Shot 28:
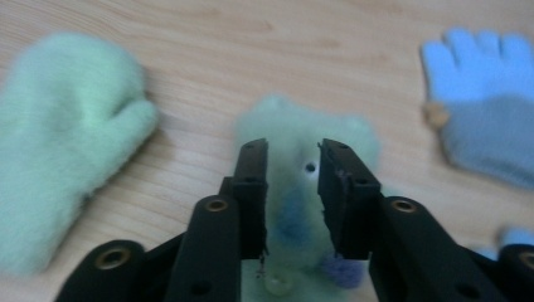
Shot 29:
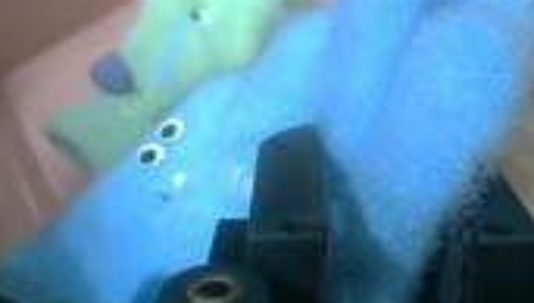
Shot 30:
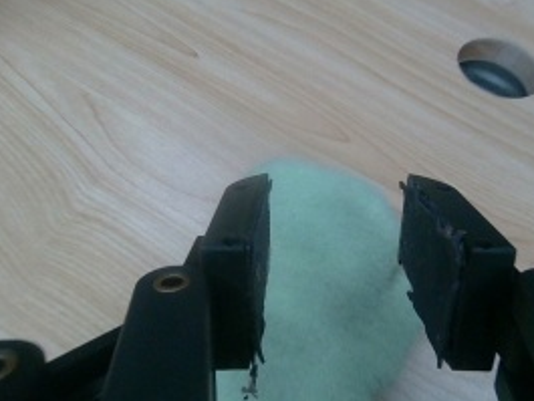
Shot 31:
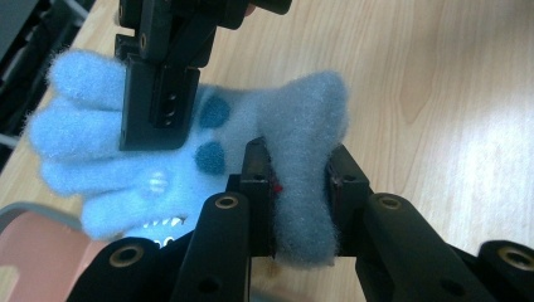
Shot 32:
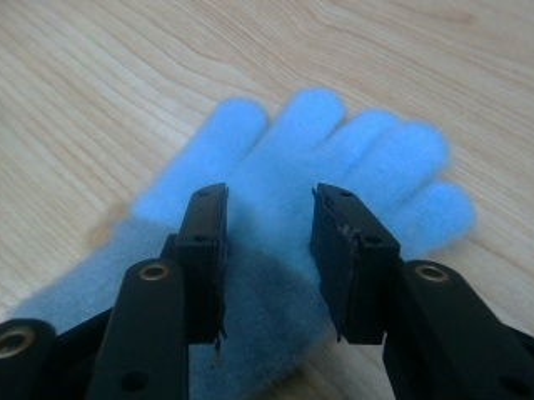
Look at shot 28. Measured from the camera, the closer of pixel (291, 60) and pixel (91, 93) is pixel (91, 93).
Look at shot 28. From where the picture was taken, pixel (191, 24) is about 19.4 cm away.
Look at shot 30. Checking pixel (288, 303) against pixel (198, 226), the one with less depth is pixel (288, 303).
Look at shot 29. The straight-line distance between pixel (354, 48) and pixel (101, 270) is 6.1 cm.
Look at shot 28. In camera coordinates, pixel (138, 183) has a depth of 13.6 cm.
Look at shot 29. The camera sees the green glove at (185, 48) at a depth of 26.4 cm.
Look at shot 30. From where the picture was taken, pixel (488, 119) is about 22.5 cm away.
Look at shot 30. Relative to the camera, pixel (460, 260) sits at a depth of 6.9 cm.
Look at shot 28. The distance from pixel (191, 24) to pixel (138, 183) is 12.1 cm.
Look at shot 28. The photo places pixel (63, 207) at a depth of 11.2 cm.
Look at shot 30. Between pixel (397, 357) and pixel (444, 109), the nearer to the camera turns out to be pixel (397, 357).
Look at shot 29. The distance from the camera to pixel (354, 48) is 9.4 cm.
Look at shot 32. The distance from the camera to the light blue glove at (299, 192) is 10.4 cm.
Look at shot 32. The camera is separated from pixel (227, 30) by 16.2 cm.
